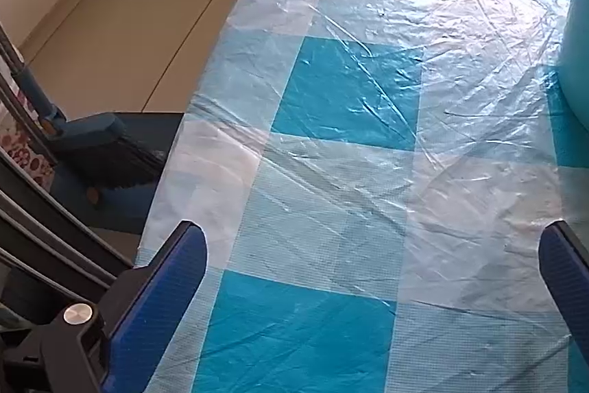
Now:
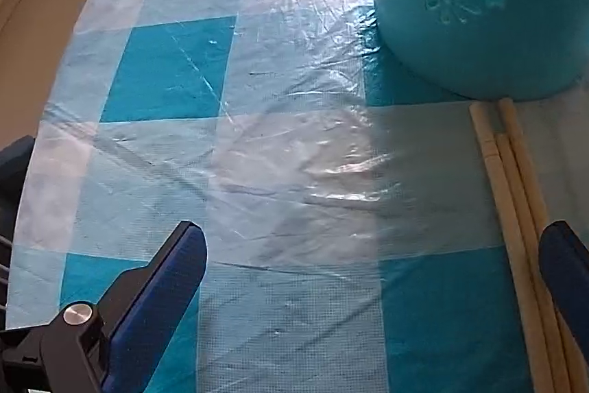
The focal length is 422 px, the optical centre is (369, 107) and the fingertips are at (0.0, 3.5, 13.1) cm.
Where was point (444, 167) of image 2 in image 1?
out of view
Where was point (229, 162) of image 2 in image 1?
[429, 200]
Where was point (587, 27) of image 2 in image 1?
out of view
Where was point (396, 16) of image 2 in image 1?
out of view
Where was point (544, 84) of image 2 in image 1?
out of view
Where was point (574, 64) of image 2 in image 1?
out of view
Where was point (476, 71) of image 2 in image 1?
out of view
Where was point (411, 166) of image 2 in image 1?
out of view
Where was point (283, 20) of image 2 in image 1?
[472, 64]
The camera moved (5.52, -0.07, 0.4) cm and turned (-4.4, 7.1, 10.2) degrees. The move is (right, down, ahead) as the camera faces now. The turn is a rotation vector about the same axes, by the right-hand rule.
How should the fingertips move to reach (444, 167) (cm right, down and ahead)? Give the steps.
Match in image 1: out of view, so can't triangulate
Depth ≈ 13.6 cm
Right of the camera = (x - centre x) × depth / focal length = (444 - 369) × 13.6 / 422 = 2.4 cm
Down from the camera = (y - centre y) × depth / focal length = (167 - 107) × 13.6 / 422 = 1.9 cm
Offset = (right, down, depth) - fingertips = (2.4, 1.9, 13.6) - (0.0, 3.5, 13.1) = (2.4, -1.6, 0.5) cm
Would the fingertips close on that exact spot? maybe
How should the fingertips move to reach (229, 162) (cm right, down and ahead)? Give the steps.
Match in image 1: (429, 200)
Lens distortion: small
Without the rotation = (429, 200) rotated by (4.4, -7.1, -10.2) degrees = (388, 159)
Parallax in x = 388 - 229 = 159 px
Pixels from centre = 388 - 369 = 19 px
Depth = (focal length × move right - pixels from centre × move ahead) / parallax = (422 × 5.52 - 19 × 0.4) / 159 = (2329.44 - 7.6) / 159 = 2321.84 / 159 = 14.6 cm
Right of the camera ≈ -5.1 cm
Down from the camera ≈ 2.0 cm
Offset = (right, down, depth) - fingertips = (-5.1, 2.0, 14.6) - (0.0, 3.5, 13.1) = (-5.1, -1.5, 1.5) cm
Would the fingertips close on that exact spot? no
